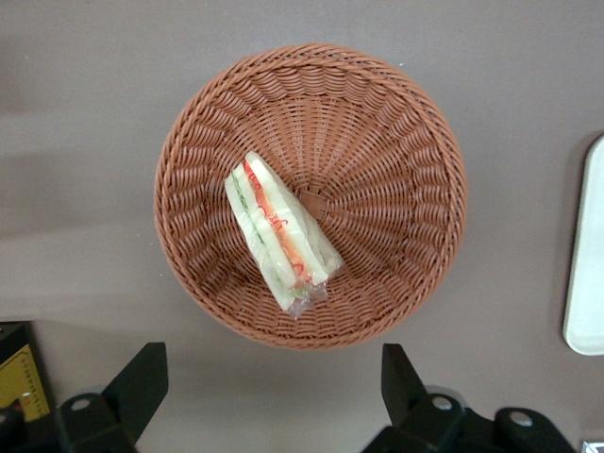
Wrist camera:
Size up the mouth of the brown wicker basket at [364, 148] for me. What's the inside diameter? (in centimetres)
roughly 27.2 centimeters

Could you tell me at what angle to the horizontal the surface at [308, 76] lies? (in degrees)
roughly 62°

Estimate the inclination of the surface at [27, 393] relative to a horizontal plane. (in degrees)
roughly 89°

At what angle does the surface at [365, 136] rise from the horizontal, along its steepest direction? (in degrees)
roughly 9°

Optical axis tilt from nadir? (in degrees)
roughly 16°

